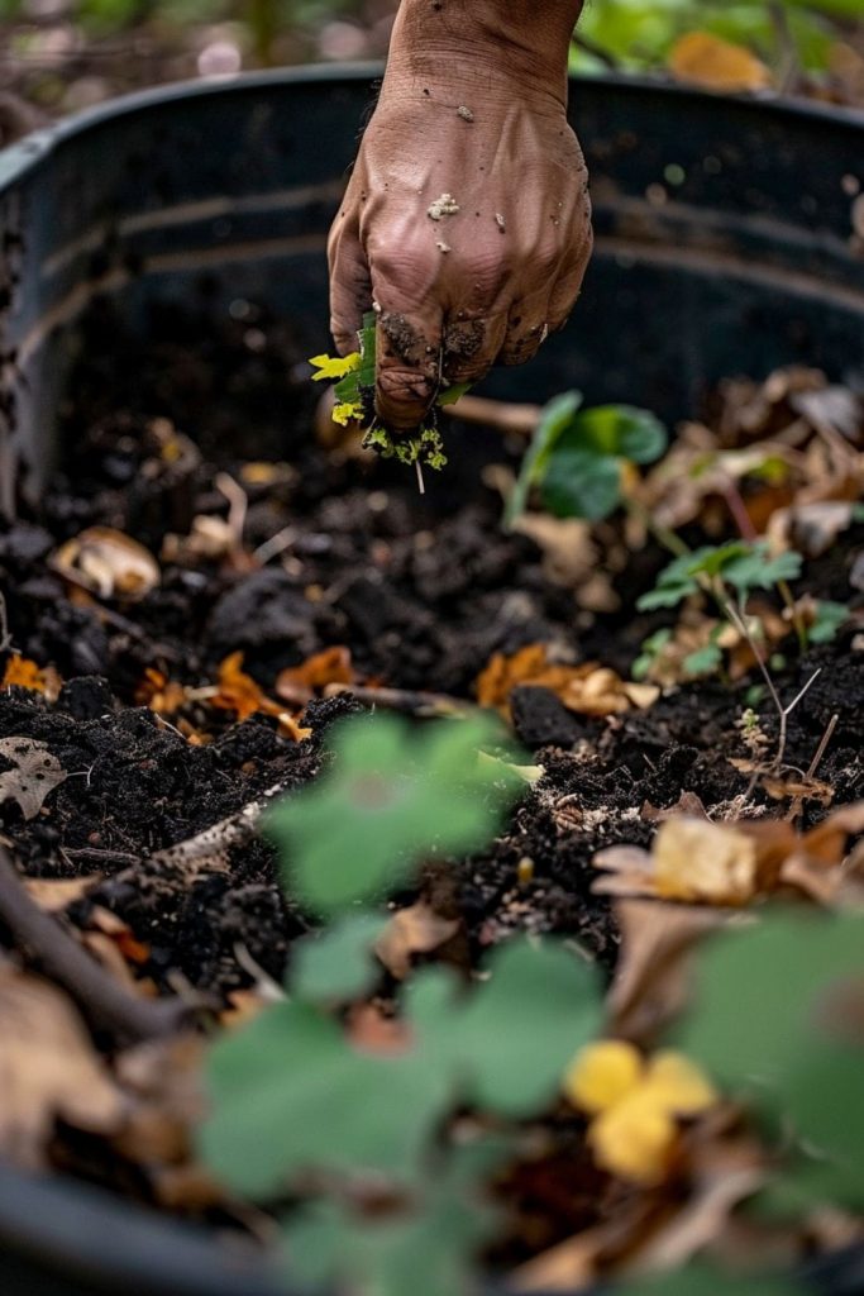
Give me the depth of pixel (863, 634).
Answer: around 77.0 centimetres
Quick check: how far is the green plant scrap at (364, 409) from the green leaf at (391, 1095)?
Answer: around 31.3 centimetres
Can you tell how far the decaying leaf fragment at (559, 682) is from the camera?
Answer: around 81.4 centimetres
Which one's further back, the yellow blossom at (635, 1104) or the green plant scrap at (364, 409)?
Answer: the green plant scrap
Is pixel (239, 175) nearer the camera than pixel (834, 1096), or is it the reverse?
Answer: pixel (834, 1096)
